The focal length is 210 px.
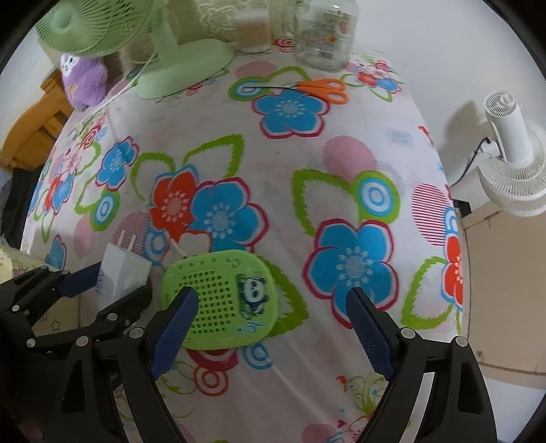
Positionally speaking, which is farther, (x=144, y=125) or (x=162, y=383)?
(x=144, y=125)

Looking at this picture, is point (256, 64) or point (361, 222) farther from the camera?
point (256, 64)

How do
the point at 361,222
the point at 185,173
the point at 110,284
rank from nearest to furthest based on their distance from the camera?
the point at 110,284 < the point at 361,222 < the point at 185,173

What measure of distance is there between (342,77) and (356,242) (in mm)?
228

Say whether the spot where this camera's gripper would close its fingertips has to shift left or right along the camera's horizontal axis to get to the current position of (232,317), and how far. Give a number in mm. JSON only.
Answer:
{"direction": "left", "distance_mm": 29}

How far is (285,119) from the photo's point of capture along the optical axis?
0.194 meters

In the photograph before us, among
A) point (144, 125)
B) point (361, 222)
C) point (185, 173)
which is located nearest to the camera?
point (361, 222)

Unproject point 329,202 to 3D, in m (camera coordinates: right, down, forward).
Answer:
(0.048, -0.025, 0.166)

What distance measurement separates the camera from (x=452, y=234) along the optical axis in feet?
0.495

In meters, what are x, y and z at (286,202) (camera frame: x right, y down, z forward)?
(0.012, -0.025, 0.169)

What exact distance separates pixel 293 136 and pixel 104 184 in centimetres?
22.9

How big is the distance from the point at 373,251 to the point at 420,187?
0.294ft

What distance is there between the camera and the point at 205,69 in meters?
0.225

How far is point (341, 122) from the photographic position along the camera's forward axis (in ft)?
0.623

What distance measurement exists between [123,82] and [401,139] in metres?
0.512

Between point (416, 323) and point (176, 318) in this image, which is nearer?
point (176, 318)

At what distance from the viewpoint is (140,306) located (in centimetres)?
12.9

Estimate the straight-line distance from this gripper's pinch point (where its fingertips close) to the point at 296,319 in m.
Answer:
0.035

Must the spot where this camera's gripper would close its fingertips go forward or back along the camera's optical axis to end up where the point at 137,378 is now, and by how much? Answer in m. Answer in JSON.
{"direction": "back", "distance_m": 0.084}

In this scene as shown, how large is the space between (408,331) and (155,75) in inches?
16.05

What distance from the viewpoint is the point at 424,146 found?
0.179 m

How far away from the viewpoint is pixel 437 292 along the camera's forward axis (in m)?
0.138

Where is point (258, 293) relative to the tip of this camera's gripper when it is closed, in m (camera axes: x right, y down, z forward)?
(-0.010, 0.005, 0.014)

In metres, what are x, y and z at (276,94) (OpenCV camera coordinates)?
(0.007, -0.163, 0.208)

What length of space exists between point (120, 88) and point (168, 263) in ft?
1.294

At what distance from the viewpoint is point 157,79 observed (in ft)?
0.722

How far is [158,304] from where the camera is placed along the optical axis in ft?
0.498
